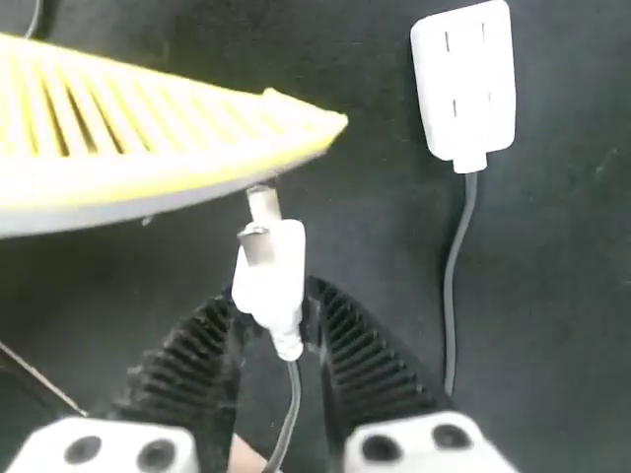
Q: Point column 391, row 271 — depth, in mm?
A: 207
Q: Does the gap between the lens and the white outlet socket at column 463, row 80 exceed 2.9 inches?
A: yes
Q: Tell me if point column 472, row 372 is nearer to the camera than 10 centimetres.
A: no
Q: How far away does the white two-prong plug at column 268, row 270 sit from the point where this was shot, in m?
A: 0.115
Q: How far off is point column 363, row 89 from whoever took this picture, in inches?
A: 7.0
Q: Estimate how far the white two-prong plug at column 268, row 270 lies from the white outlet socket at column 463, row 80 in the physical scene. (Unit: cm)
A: 9.8
